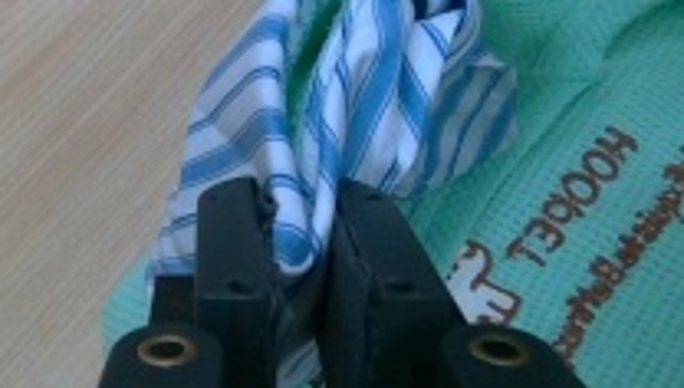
**Is the camera more than 10 cm away from the spot at pixel column 340, row 271?**
No

**Checking: how far is the spot at pixel column 212, row 317 from my camera right now? Give it in cm. Tell me briefly.**
Around 7.2 cm.

**How far does the camera sit from the spot at pixel column 570, row 116? Give it in cm. Tell me briefly.**
The camera is 20.5 cm from the spot at pixel column 570, row 116.

**Distance from the spot at pixel column 64, row 343 to the spot at pixel column 570, row 116? Give it in cm. Tell me briefly.**
roughly 14.8 cm

